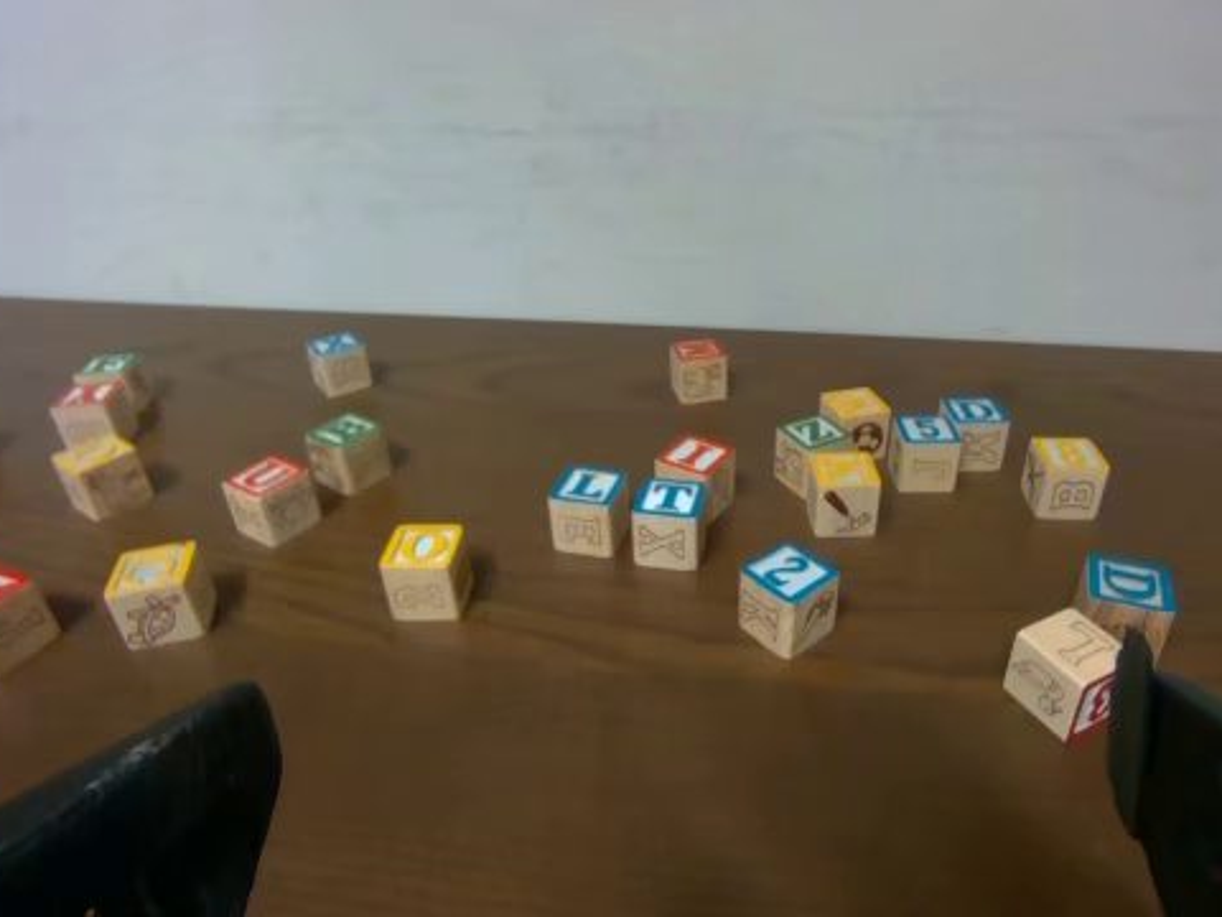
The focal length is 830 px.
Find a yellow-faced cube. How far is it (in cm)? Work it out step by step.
Pixel: (161, 584)
Edges: (150, 549), (169, 642)
Size in the image = √((169 - 150)² + (642 - 549)²) = 95 px
Physical size ≈ 4.0 cm
Distance from the camera = focal length · physical size / size in the image = 830 · 4.0 / 95 = 34.9 cm
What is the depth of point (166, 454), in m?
0.483
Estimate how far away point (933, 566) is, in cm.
38.2
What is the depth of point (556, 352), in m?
0.591
